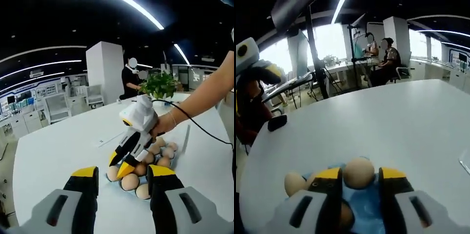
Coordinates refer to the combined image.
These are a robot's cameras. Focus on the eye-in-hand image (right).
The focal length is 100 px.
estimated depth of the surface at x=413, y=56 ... 366.9 cm
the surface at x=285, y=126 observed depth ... 30.6 cm
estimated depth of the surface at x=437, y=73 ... 208.4 cm
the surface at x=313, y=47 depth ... 45.7 cm
